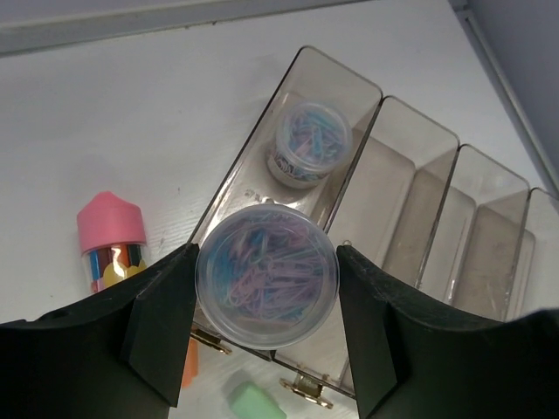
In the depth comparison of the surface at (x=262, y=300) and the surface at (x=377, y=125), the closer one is the surface at (x=262, y=300).
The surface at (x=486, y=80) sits 40.1 centimetres from the camera.
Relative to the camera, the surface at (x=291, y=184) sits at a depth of 29.2 centimetres.
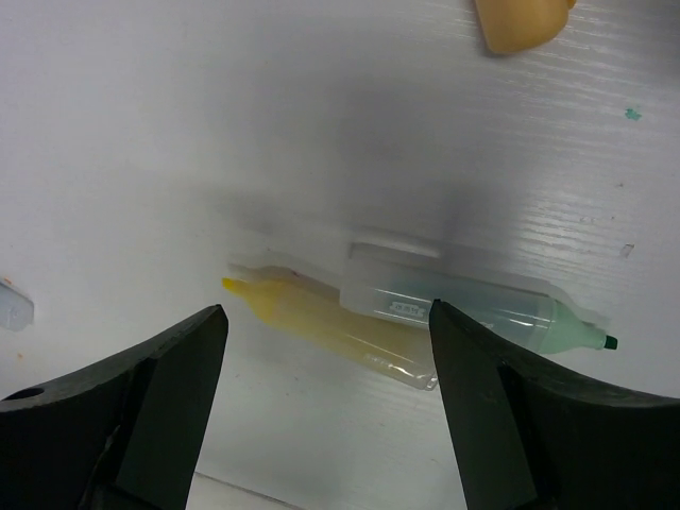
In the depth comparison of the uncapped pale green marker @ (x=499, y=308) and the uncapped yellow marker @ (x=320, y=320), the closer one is the uncapped pale green marker.
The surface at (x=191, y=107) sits 15.2 centimetres from the camera.
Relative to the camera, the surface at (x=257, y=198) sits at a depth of 16.6 centimetres.
